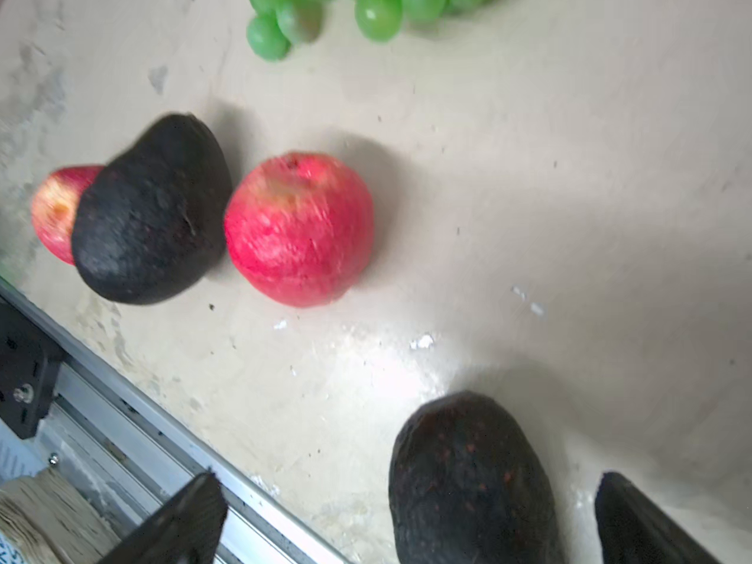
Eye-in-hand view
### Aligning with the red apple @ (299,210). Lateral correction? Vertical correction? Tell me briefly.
Move the gripper 38 mm left and 41 mm up.

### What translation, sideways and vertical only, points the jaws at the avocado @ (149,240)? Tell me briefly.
The move is 113 mm left and 20 mm up.

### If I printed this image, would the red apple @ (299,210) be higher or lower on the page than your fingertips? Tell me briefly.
In the image, the red apple @ (299,210) appears higher than the fingertips.

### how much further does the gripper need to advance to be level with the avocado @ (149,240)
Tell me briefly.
103 mm or so.

